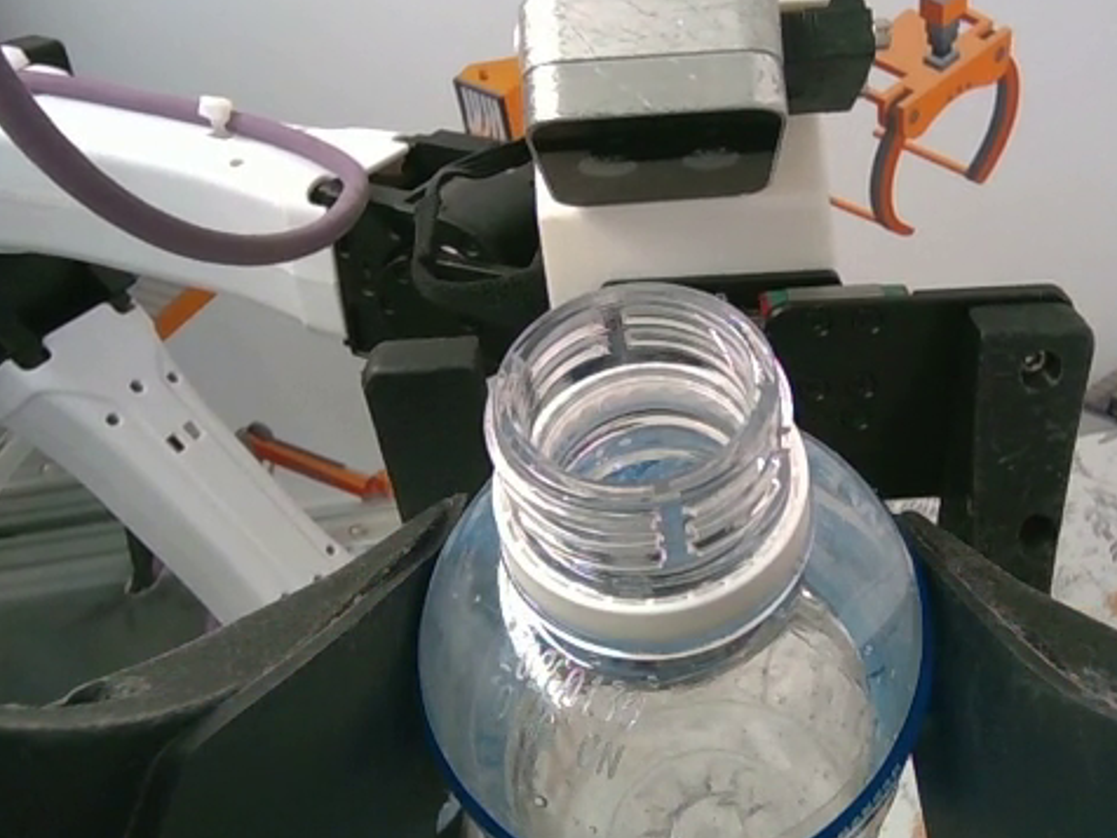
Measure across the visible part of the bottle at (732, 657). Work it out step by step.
Real span ≈ 6.2 cm
Edges: (438, 567), (920, 715)
Apparent span = √((920 - 438)² + (715 - 567)²) = 504 px
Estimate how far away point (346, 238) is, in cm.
27.9
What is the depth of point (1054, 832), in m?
0.078
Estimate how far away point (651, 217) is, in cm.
18.0
